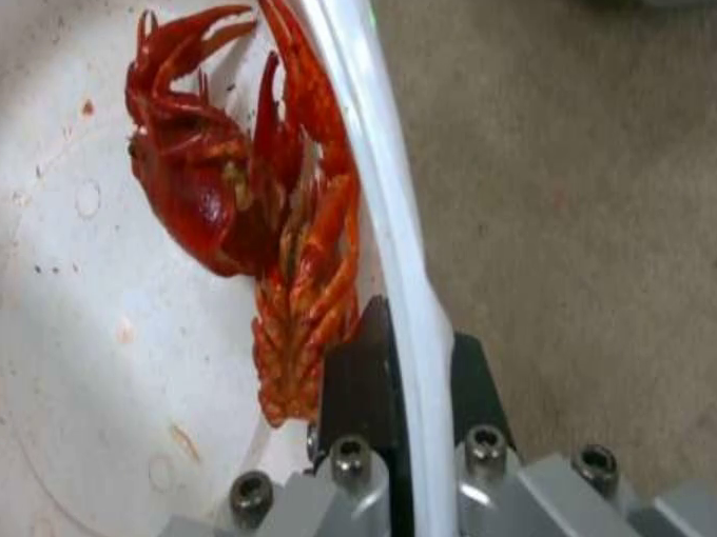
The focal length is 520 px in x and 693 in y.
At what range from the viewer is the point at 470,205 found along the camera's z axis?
705 mm

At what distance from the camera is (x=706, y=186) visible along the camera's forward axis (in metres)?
0.614

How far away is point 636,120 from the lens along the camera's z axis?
635 mm

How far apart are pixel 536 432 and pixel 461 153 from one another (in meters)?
0.304

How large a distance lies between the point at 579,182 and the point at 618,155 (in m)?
0.050

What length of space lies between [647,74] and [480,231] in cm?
24.4

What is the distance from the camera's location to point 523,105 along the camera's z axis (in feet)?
2.216

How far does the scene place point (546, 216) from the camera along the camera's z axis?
2.203 feet

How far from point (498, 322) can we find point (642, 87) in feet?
0.917

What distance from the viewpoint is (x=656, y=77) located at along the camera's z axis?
0.627 m

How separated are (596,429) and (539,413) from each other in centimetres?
7.1

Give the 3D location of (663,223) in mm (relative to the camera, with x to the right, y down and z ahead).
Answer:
(372, -40, 629)

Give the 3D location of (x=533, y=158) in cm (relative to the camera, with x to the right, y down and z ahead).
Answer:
(22.7, -10.7, 67.4)

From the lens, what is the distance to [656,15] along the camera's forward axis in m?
0.624

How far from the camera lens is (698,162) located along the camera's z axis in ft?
2.021

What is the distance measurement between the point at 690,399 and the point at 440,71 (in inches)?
17.51

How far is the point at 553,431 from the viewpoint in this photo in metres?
0.693

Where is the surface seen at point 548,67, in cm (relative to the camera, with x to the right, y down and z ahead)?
(24.4, -19.2, 66.4)
